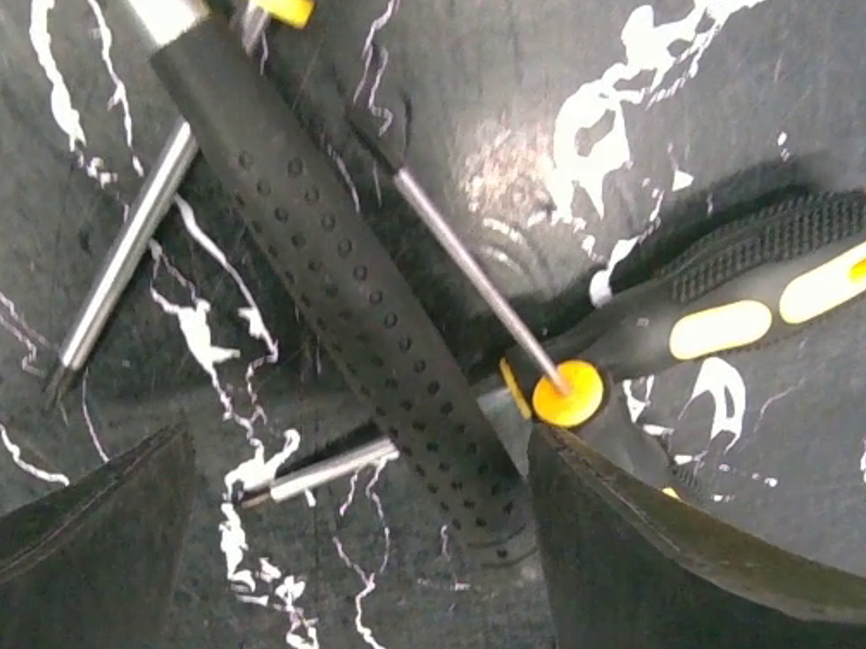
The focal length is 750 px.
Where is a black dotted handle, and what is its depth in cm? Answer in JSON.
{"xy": [359, 306], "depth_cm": 13.5}
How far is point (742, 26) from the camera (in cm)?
14.5
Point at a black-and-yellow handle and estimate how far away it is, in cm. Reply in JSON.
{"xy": [806, 251], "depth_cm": 14.4}
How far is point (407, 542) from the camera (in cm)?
19.9
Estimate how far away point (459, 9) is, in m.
0.139
